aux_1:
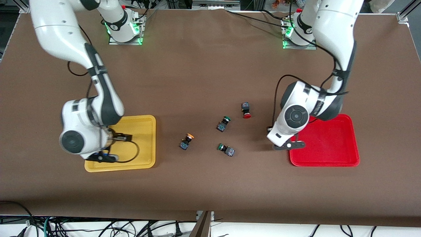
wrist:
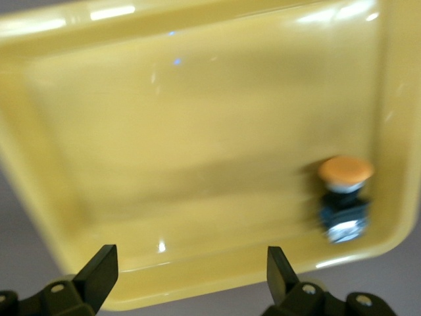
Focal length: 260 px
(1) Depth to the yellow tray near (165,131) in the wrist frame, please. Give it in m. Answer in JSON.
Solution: {"estimate_m": 0.216}
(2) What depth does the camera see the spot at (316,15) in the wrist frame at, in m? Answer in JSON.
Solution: {"estimate_m": 0.194}
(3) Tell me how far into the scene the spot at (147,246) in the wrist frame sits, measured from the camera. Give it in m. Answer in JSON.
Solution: {"estimate_m": 0.261}
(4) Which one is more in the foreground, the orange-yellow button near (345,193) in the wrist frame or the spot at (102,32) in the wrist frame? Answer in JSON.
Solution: {"estimate": "spot at (102,32) in the wrist frame"}
